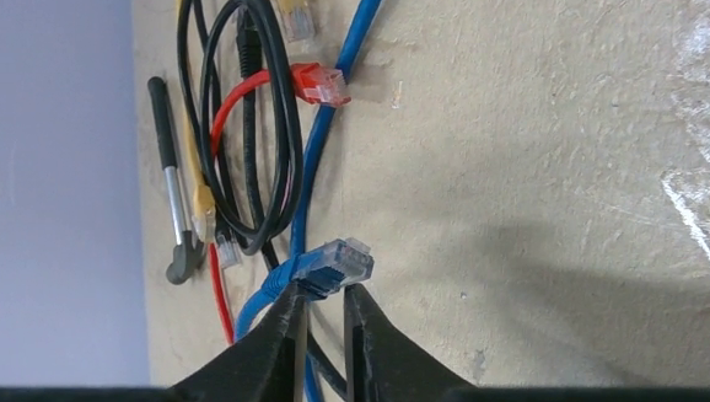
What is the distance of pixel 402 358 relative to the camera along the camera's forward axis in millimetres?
101

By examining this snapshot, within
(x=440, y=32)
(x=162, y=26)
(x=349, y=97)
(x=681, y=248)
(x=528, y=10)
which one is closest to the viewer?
(x=681, y=248)

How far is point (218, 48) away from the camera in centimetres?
32.8

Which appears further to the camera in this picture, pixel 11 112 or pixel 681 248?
pixel 11 112

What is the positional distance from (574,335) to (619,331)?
0.040 ft

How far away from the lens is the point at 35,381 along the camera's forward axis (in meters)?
0.551

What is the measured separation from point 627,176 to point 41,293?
588mm

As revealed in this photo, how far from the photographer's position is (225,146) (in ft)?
1.065

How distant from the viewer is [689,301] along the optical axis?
0.362 feet

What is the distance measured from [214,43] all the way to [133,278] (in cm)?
39.0

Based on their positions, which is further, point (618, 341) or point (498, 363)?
point (498, 363)

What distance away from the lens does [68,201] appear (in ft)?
1.797

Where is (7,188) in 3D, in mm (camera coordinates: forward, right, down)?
(517, -348, -13)

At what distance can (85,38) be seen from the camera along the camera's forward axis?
1.770ft

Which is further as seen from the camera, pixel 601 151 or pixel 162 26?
pixel 162 26

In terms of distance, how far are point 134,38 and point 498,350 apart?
48.6 cm

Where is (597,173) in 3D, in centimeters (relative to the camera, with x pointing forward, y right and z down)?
(12.6, 5.6, -0.6)

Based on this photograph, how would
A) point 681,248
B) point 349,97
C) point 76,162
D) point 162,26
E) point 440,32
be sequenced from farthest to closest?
point 76,162 > point 162,26 > point 349,97 > point 440,32 > point 681,248

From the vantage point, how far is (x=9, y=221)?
0.521 metres

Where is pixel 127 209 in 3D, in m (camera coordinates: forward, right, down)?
(0.579, -0.253, 0.010)

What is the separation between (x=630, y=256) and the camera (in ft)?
0.395

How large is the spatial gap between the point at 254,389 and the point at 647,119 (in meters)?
0.097

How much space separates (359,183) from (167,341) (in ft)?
1.202
